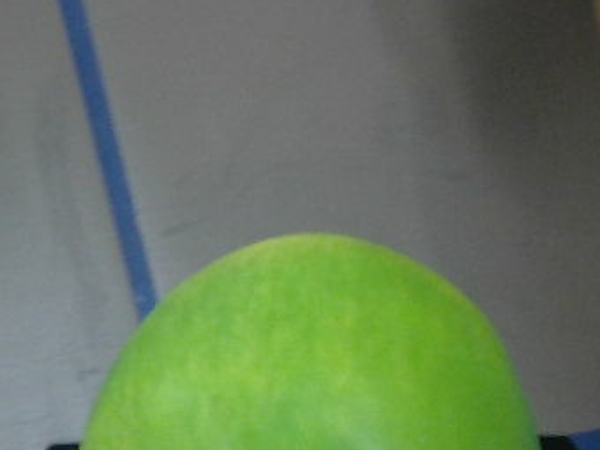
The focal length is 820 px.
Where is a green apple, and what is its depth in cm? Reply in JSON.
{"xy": [313, 424], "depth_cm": 12.6}
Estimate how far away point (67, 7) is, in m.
0.323
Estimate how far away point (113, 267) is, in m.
0.334
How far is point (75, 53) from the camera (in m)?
0.325
